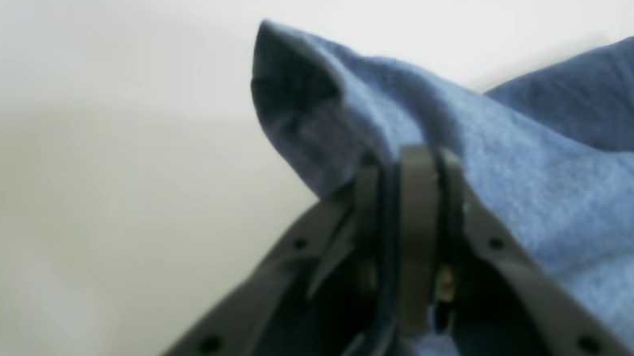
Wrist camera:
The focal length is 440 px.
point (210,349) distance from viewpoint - 66 mm.
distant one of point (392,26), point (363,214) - Point (392,26).
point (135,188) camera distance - 224 mm.
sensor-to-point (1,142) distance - 228 mm.
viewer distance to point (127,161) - 225 mm.
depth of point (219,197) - 222 mm.
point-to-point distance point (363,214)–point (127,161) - 162 mm.
